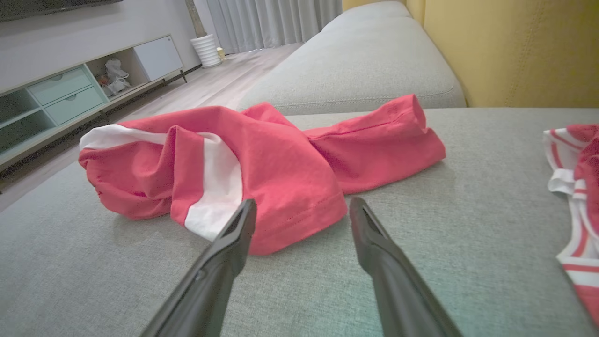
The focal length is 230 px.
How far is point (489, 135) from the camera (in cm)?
23.5
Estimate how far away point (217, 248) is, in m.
0.078
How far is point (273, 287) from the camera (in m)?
0.153
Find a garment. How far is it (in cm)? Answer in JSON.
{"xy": [179, 163], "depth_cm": 19.0}
